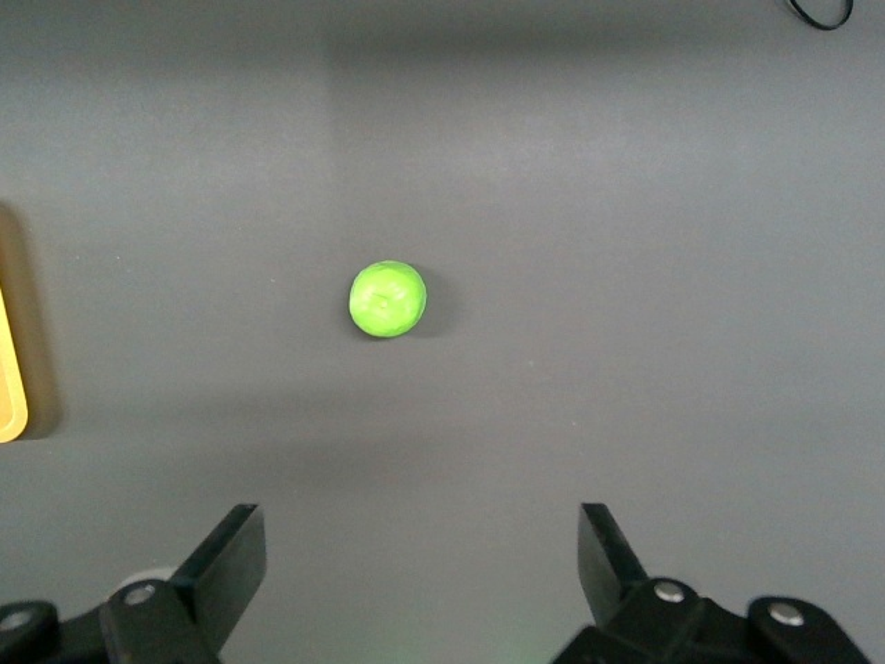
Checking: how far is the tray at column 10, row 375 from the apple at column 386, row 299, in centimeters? 41.9 cm.
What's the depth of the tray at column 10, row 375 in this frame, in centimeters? 56.4 cm.
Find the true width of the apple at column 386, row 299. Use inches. 2.9 in.
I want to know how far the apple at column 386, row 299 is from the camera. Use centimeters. 50.3 cm.
